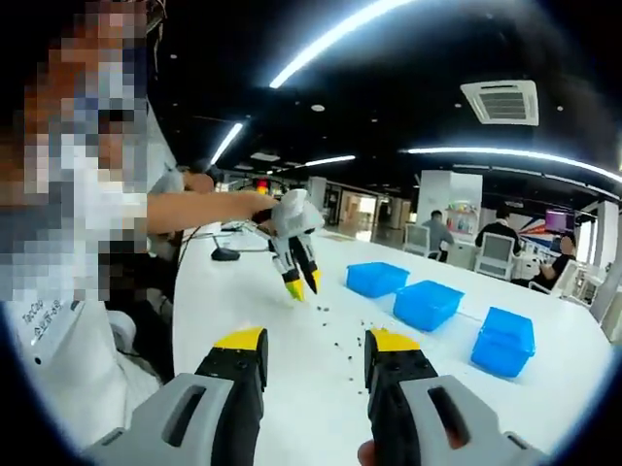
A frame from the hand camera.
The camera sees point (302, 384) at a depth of 20.0 centimeters.
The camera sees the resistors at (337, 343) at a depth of 29.8 centimeters.
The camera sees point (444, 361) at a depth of 23.6 centimeters.
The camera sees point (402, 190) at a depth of 436.3 centimeters.
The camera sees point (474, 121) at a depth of 190.5 centimeters.
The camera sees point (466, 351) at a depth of 25.0 centimeters.
